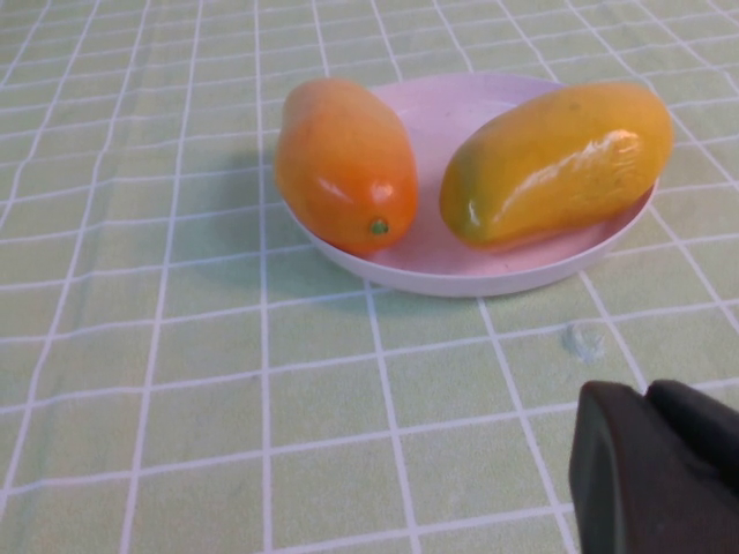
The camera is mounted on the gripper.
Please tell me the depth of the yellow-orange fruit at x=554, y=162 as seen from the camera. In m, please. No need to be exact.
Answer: 0.28 meters
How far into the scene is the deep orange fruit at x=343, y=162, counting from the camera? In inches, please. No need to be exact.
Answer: 11 inches
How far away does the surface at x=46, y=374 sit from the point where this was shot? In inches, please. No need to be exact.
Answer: 12 inches
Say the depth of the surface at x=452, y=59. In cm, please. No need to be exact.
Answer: 48 centimeters
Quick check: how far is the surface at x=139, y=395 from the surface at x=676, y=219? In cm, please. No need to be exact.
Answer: 25 centimeters
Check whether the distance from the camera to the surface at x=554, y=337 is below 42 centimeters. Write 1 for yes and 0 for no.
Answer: 1
